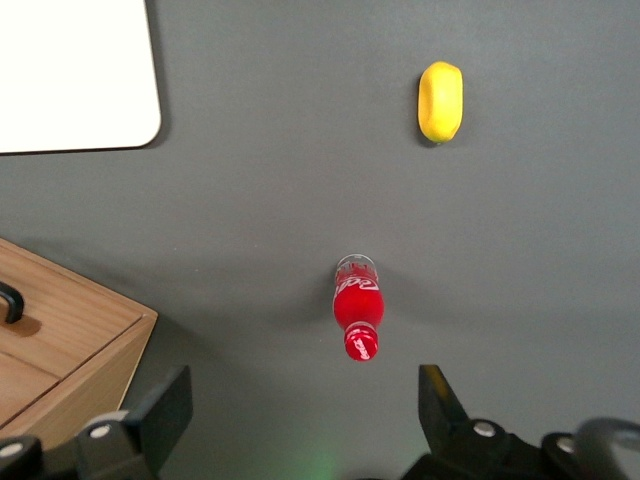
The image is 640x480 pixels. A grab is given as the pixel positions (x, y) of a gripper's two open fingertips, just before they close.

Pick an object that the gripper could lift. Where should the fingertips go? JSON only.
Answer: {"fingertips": [[333, 332], [388, 327]]}

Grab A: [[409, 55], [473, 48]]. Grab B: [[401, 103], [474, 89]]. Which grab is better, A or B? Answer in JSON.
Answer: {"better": "B", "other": "misses"}

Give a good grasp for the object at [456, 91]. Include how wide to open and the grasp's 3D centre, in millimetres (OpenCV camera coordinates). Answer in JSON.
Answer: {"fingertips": [[410, 106], [464, 101]], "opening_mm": 60, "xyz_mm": [125, -152, 429]}

